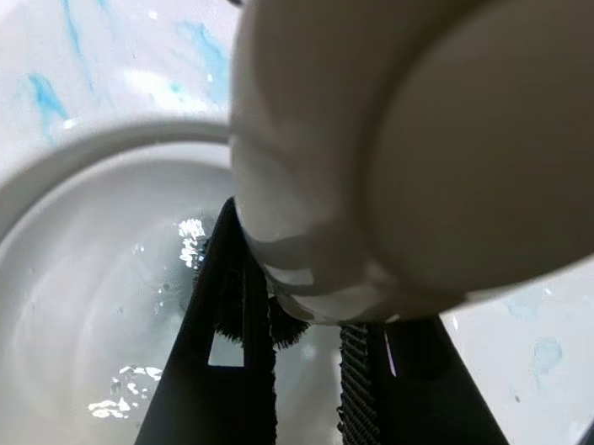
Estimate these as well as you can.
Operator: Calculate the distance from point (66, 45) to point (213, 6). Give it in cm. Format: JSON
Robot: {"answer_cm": 7.4}
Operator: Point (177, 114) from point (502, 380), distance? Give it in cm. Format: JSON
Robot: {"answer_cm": 21.0}
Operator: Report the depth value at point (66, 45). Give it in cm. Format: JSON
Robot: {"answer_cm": 25.6}
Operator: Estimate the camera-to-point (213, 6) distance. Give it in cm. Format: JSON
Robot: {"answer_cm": 26.0}
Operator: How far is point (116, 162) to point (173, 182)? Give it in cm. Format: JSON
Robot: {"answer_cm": 4.6}
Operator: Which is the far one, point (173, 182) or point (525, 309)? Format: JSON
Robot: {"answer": "point (173, 182)"}
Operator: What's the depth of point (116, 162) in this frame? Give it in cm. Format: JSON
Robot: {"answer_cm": 30.1}
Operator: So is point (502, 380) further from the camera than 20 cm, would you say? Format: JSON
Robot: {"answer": true}
